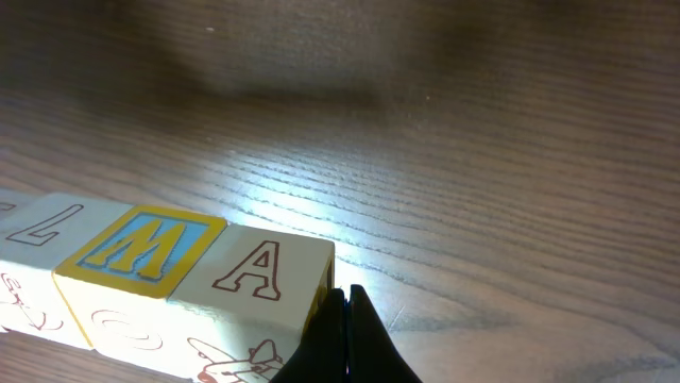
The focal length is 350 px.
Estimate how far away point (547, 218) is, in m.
0.16
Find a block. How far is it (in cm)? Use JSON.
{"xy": [53, 227], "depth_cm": 10.7}
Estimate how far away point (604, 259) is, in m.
0.17
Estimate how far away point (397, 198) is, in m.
0.17
